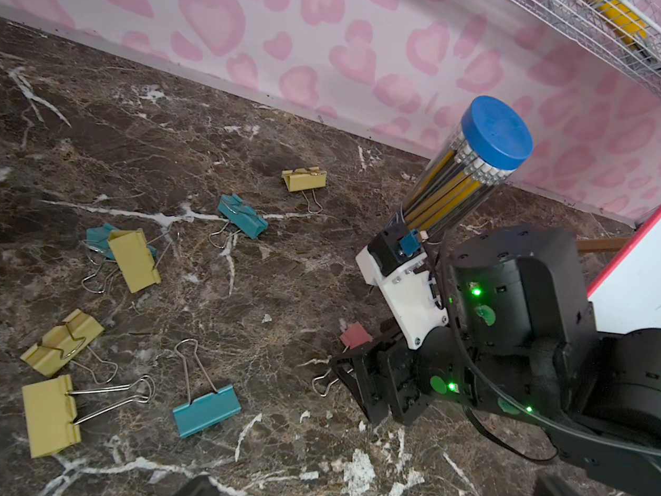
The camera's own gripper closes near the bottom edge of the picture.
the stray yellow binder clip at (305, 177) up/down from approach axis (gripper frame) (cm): up by 1.0
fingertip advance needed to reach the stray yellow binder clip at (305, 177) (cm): 39.3
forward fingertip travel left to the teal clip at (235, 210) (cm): 32.2
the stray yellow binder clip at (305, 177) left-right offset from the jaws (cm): left by 8.8
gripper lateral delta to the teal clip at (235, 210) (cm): left by 15.4
